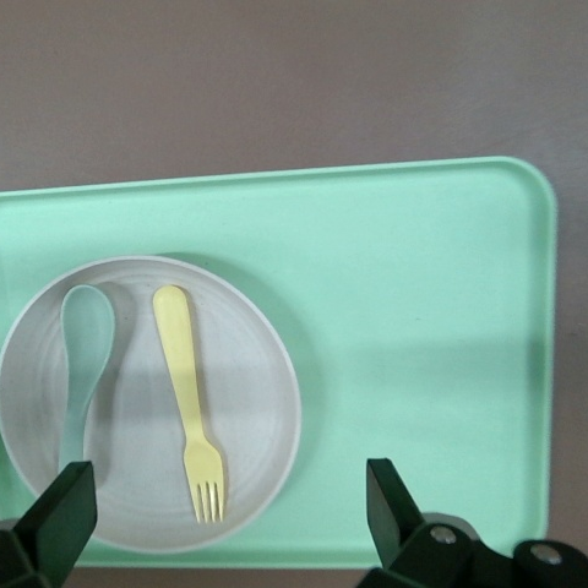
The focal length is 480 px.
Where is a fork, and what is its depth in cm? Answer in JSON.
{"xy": [189, 392], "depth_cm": 31.1}
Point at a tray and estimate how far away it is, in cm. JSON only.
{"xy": [418, 366], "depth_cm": 30.5}
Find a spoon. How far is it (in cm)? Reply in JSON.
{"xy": [82, 357], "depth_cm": 31.4}
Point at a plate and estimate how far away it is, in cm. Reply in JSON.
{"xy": [254, 392], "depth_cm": 31.4}
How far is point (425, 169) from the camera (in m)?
0.286
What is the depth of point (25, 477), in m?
0.315
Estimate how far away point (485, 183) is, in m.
0.285
